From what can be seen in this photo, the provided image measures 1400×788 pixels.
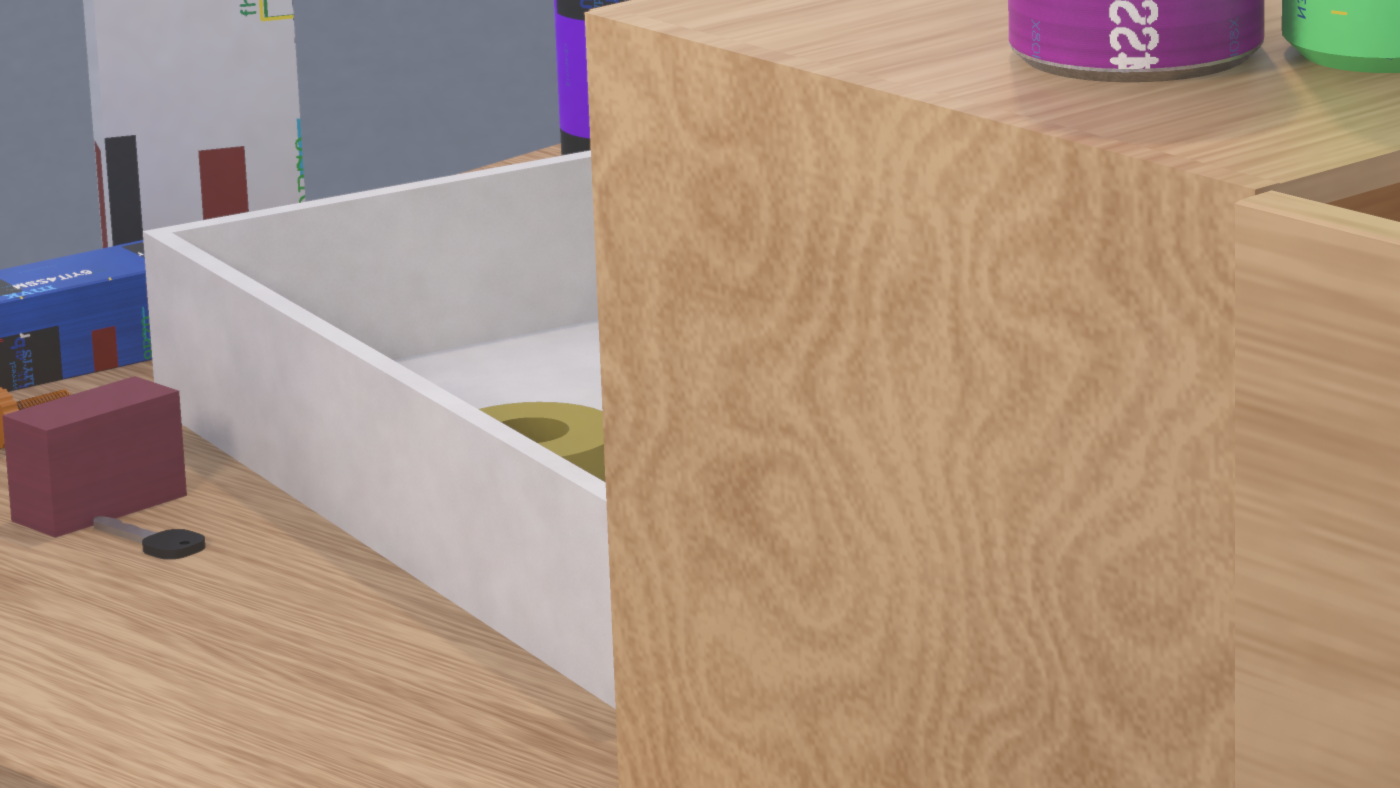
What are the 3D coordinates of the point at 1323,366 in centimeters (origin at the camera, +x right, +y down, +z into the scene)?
(16.1, -0.7, 123.5)

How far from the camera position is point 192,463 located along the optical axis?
74.40 inches

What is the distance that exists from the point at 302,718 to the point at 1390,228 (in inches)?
21.26

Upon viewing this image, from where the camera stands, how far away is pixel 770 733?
1.474 metres

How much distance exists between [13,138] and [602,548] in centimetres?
343.6

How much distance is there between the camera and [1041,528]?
4.432 ft

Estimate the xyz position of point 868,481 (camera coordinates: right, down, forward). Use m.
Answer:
(0.050, 0.026, 1.408)

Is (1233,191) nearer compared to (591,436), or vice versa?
(1233,191)

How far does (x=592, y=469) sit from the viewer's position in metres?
1.823

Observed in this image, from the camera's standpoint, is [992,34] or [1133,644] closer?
[1133,644]

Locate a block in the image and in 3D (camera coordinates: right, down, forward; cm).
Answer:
(94, 455), at (-23.0, 2.3, 181.7)

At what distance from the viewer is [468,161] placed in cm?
481.7

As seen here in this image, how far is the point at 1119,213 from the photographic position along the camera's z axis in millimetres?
1295

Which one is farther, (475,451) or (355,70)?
(355,70)

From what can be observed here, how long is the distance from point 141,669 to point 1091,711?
448 millimetres

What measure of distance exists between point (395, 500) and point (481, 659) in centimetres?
10.6

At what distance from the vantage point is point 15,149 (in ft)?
16.156

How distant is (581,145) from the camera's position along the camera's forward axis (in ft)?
7.174
